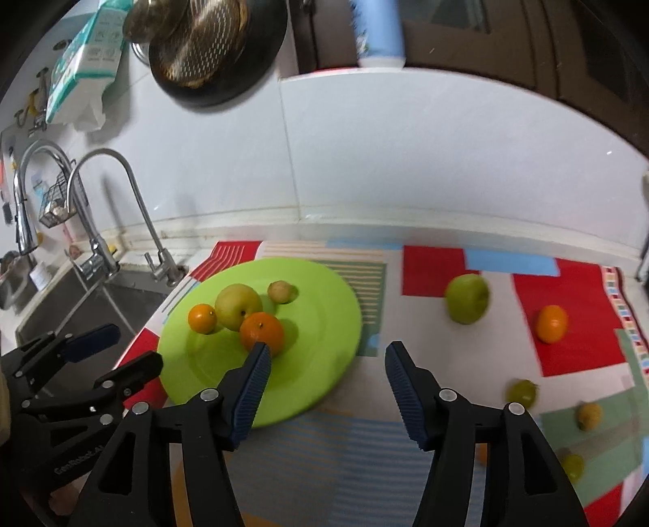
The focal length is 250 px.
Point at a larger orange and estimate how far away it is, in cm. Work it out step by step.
Position in the image: (260, 326)
Edges: (239, 328), (284, 337)
Size in pixels = √((284 − 239)² + (337 − 328)²) = 46 px
True size ≈ 4.1 cm
Depth = focal length × true size ÷ size in pixels = 250 × 4.1 ÷ 46 = 22.3 cm
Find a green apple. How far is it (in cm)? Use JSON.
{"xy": [467, 291], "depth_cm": 21.1}
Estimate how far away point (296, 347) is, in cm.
22.8
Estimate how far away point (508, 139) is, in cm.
21.5
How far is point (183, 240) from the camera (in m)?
0.43
